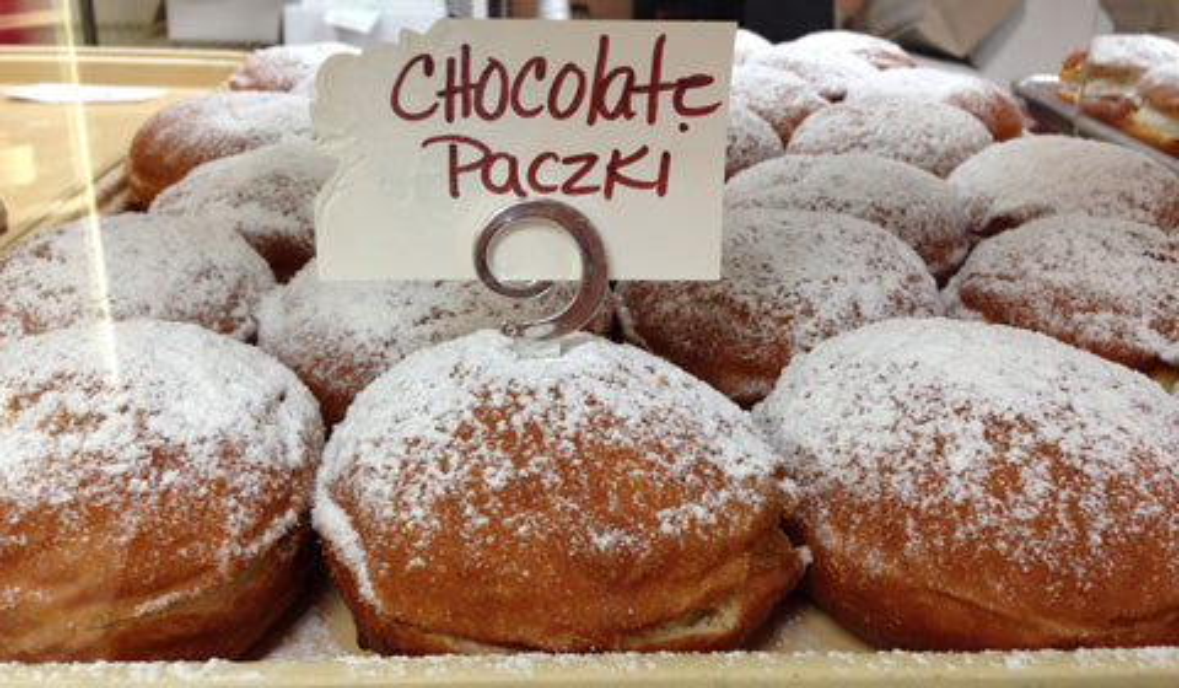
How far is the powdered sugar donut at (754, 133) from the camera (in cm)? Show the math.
Edge pixels: (734, 98), (734, 175)
Physical size ≈ 3.4 cm
Size in the image = 175 - 98 = 77 px
Focal length ≈ 820 px
Distance = focal length × physical size / size in the image = 820 × 3.4 / 77 = 36.2 cm
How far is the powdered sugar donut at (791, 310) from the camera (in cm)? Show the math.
Edge pixels: (650, 351), (891, 233)
Physical size ≈ 7.2 cm
Size in the image = √((891 - 650)² + (351 - 233)²) = 268 px
Distance = focal length × physical size / size in the image = 820 × 7.2 / 268 = 22.0 cm
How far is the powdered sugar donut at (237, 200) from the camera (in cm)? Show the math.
Edge pixels: (172, 184), (312, 256)
Physical size ≈ 5.3 cm
Size in the image = √((312 - 172)² + (256 - 184)²) = 157 px
Distance = focal length × physical size / size in the image = 820 × 5.3 / 157 = 27.7 cm
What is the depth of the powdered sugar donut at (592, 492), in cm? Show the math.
Edge pixels: (314, 502), (793, 496)
Physical size ≈ 8.8 cm
Size in the image = √((793 - 314)² + (502 - 496)²) = 479 px
Distance = focal length × physical size / size in the image = 820 × 8.8 / 479 = 15.1 cm
